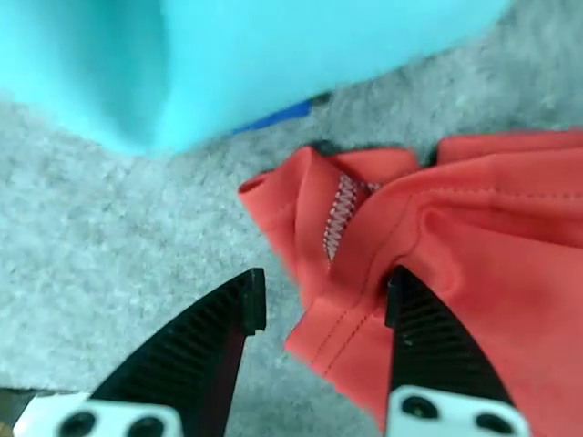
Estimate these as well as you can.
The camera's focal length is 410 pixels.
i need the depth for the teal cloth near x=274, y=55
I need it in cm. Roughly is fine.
6
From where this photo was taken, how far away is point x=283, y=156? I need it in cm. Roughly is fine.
13
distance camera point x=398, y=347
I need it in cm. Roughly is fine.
9
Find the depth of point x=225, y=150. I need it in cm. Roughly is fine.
13
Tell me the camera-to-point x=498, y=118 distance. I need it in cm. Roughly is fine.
12
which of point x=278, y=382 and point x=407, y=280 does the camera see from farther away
point x=278, y=382
